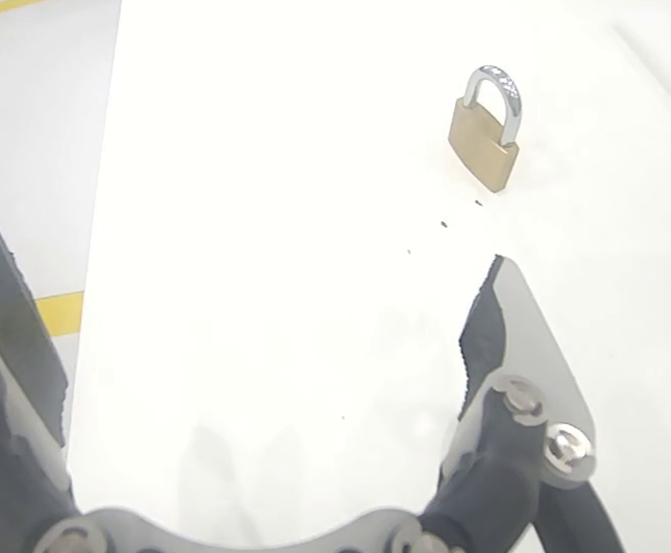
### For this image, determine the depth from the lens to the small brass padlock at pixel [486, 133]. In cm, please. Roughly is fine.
about 26 cm

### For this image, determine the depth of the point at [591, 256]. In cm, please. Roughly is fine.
about 26 cm

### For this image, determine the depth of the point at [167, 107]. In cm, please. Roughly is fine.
about 33 cm

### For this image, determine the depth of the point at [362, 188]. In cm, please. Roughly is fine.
about 29 cm

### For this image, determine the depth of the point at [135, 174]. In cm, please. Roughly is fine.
about 31 cm

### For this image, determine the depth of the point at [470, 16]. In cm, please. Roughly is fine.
about 35 cm

